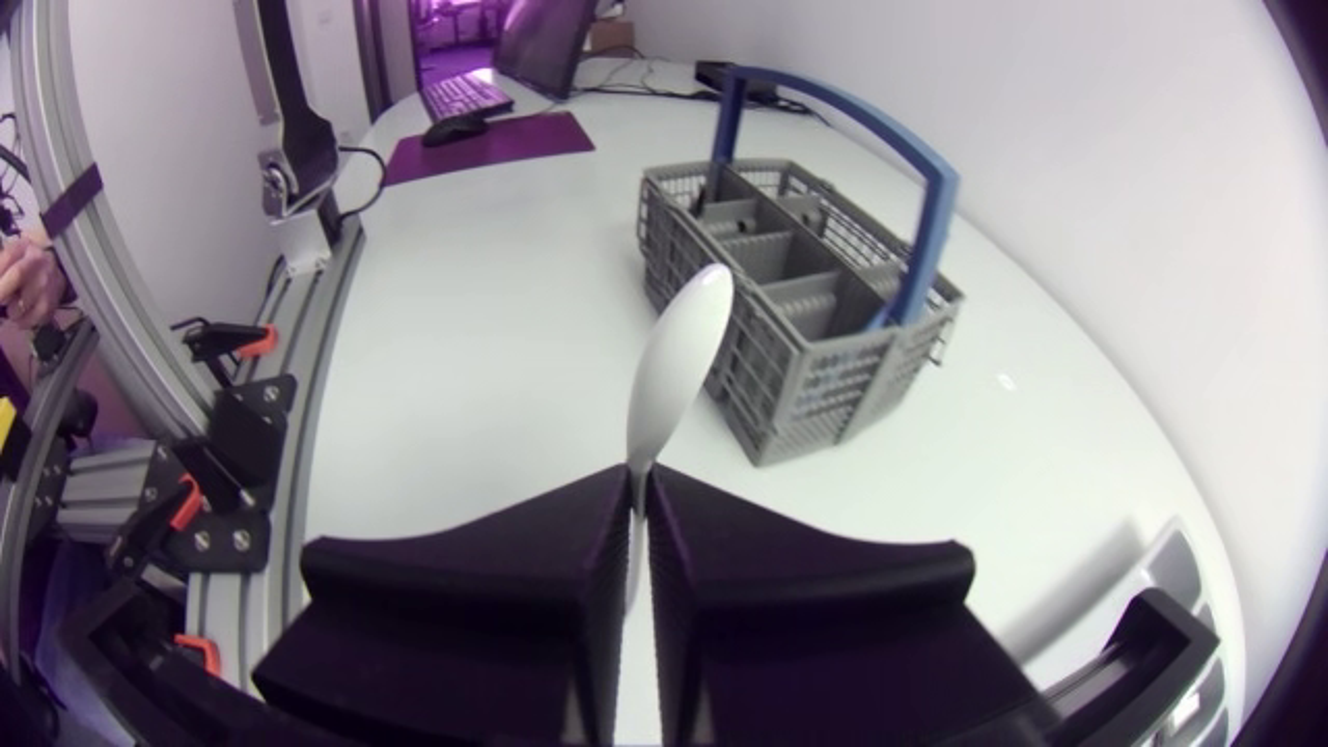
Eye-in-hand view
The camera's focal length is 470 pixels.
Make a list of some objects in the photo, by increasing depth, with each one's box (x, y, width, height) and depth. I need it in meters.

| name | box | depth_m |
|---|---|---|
| gray cutlery basket | [637, 160, 326, 305] | 0.227 |
| black computer mouse | [421, 116, 69, 31] | 0.724 |
| purple mouse pad | [384, 112, 212, 75] | 0.747 |
| cardboard box | [585, 19, 50, 39] | 1.947 |

